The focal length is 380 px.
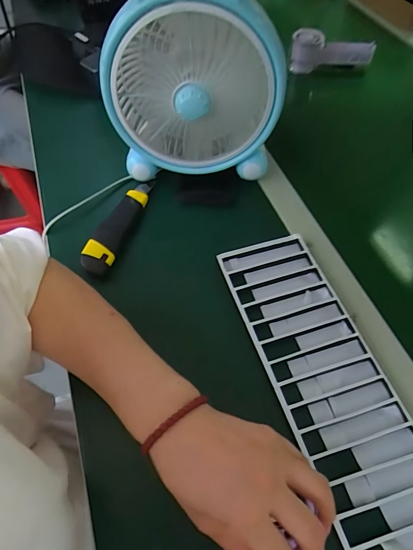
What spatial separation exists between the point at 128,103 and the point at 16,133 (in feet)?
1.971

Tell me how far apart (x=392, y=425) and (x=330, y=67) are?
2.086 ft

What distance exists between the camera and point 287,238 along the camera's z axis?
18.51 inches

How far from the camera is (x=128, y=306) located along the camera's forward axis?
0.447m

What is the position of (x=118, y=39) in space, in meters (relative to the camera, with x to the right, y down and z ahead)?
(-0.091, -0.243, 0.389)

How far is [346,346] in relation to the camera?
1.298 feet

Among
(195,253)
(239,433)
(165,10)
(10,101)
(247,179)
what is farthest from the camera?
(10,101)

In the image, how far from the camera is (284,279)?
44.5cm

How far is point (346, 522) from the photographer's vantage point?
0.311 m

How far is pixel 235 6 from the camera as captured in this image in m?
0.372

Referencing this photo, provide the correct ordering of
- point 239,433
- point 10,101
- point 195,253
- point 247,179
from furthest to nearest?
point 10,101 > point 247,179 > point 195,253 > point 239,433

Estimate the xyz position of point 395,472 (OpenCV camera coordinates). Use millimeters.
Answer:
(168, 175, 333)

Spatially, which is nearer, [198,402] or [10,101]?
[198,402]

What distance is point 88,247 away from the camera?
1.501 feet

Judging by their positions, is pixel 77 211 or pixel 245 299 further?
pixel 77 211

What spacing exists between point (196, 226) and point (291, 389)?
0.235 metres

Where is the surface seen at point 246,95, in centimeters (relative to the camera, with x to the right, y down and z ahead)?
(5.0, -22.6, 47.4)

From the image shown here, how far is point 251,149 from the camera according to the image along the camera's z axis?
19.18 inches

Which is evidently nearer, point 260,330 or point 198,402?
point 198,402

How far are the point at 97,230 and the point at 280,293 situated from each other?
24.7cm

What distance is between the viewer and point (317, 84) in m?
0.724

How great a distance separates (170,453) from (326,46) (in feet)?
2.334

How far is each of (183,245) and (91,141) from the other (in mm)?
297
